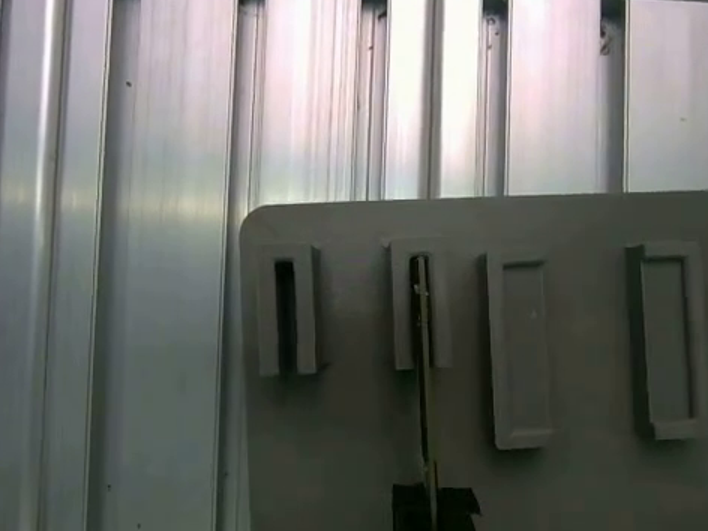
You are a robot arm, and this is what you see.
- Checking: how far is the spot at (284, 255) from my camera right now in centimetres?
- 16.0 cm
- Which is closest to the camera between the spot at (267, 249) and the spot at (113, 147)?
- the spot at (267, 249)
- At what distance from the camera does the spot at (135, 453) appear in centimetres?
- 18.7 cm
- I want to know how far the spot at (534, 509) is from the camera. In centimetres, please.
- 17.5 cm
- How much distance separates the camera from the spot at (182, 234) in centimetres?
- 19.1 cm
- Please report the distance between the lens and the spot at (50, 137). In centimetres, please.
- 19.4 cm
